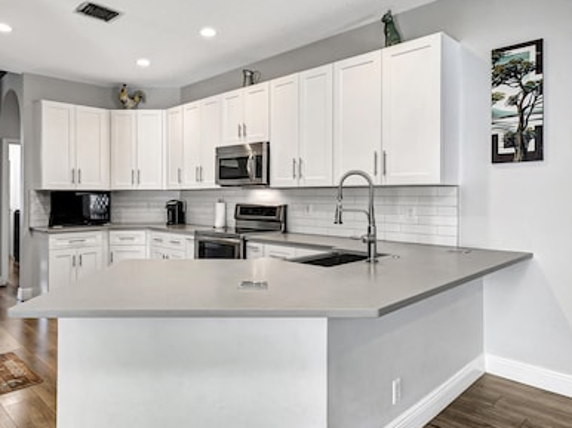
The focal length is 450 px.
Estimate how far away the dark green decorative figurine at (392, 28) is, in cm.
337.6
